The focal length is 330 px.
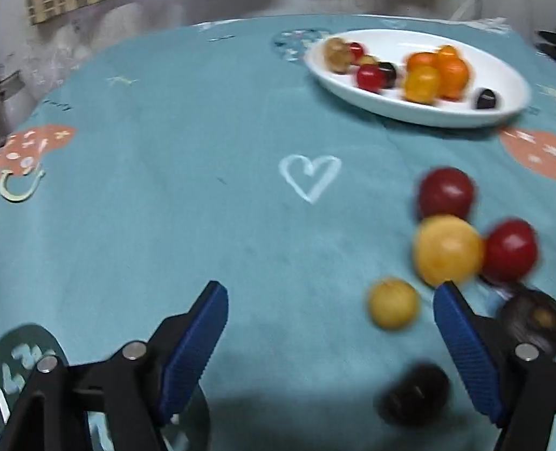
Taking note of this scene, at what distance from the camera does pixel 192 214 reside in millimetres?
222

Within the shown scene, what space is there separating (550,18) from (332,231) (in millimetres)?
1470

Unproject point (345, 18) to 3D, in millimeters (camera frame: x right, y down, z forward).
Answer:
(116, -392, 531)

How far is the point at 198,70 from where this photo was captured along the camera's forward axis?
0.393m

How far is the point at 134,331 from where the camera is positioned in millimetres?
166

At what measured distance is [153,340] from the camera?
84 mm

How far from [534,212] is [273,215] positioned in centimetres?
18.8

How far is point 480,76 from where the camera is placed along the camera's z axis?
32.7 centimetres

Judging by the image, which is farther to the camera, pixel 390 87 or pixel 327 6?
pixel 327 6

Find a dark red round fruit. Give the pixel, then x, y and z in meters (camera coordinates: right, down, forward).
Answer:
[446, 193], at (0.096, -0.018, 0.172)

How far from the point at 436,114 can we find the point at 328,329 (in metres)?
0.191

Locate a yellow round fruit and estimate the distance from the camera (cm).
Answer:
[448,250], 15.0 cm

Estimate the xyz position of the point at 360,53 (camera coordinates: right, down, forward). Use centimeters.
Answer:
(9.6, -21.1, 35.7)

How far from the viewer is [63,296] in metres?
0.182

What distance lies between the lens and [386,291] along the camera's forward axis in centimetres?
15.0

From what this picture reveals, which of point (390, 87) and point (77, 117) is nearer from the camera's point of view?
point (390, 87)

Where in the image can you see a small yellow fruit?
(393, 303)

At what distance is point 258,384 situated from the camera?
0.144m

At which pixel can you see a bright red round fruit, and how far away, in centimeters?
(509,250), 14.3 centimeters

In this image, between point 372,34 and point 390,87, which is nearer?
point 390,87
